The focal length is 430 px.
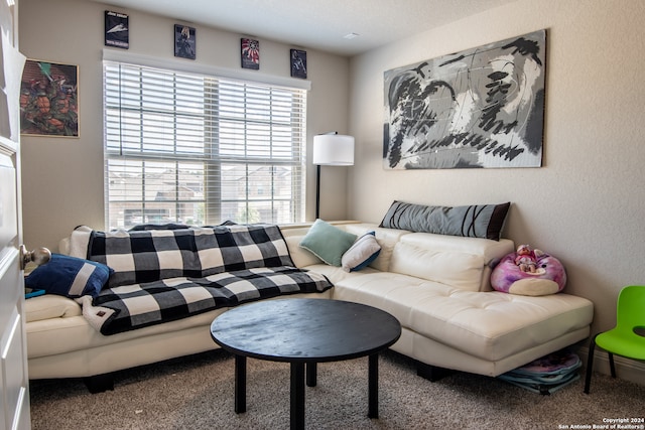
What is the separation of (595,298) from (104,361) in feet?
9.66

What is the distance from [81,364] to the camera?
7.55 feet

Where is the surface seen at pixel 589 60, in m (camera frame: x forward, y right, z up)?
(2.70, 1.66, 0.96)

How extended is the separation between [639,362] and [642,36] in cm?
188

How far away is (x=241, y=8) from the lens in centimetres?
327

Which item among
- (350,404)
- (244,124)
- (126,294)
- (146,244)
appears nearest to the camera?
(350,404)

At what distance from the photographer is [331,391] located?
2369 mm

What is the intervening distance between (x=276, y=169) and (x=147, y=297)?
1.98 meters

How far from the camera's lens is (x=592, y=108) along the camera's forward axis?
270cm

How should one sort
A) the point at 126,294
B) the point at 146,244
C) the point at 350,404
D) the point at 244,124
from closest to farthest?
the point at 350,404 < the point at 126,294 < the point at 146,244 < the point at 244,124

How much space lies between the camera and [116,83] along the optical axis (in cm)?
334

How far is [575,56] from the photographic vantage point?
9.06 feet

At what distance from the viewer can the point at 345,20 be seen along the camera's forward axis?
3492 millimetres

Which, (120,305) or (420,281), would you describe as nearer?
(120,305)

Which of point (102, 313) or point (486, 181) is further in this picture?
point (486, 181)

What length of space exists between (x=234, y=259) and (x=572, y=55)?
2.75 meters

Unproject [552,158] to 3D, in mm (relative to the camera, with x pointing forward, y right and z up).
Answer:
(2898, 1542, 378)

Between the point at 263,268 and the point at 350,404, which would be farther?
the point at 263,268

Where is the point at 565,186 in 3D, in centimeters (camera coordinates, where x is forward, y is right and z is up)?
(283, 159, 18)

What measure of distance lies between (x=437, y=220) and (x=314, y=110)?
5.80 ft

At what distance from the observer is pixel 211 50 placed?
3709 millimetres

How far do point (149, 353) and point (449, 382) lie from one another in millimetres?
1743

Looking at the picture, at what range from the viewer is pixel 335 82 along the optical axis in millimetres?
4488
